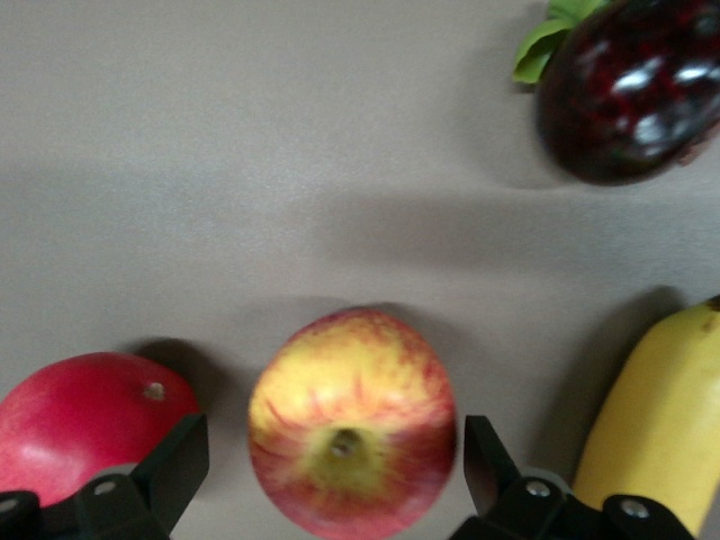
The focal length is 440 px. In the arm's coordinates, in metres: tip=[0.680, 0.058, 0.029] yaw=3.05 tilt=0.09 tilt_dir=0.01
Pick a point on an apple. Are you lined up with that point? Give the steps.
Apple: pixel (353, 439)
Spot straight below the gripper: (336, 439)
Error right in the picture ≈ 0.010 m
Error up in the picture ≈ 0.015 m
Picture right, in the arm's axes = (cos(yaw), sin(yaw)) = (cos(3.05), sin(3.05)) = (-0.996, 0.091)
Picture up, in the arm's axes = (-sin(yaw), cos(yaw)) = (-0.091, -0.996)
Move = error right * picture right + error up * picture up = 0.010 * (-0.996, 0.091) + 0.015 * (-0.091, -0.996) = (-0.011, -0.014) m
New position = tip + move = (0.680, 0.058) + (-0.011, -0.014) = (0.669, 0.044) m
Distance to move = sqrt((-0.011)^2 + (-0.014)^2) = 0.018 m
Lined up (within 0.02 m)? 0.018 < 0.02, so yes
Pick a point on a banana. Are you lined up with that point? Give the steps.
Banana: pixel (654, 441)
Spot straight below the gripper: (336, 439)
Error right in the picture ≈ 0.113 m
Error up in the picture ≈ 0.002 m
Picture right, in the arm's axes = (cos(yaw), sin(yaw)) = (cos(3.05), sin(3.05)) = (-0.996, 0.091)
Picture up, in the arm's axes = (-sin(yaw), cos(yaw)) = (-0.091, -0.996)
Move = error right * picture right + error up * picture up = 0.113 * (-0.996, 0.091) + 0.002 * (-0.091, -0.996) = (-0.113, 0.008) m
New position = tip + move = (0.680, 0.058) + (-0.113, 0.008) = (0.567, 0.066) m
Distance to move = sqrt((-0.113)^2 + 0.008^2) = 0.113 m
Lined up (within 0.02 m)? 0.113 >= 0.02, so no
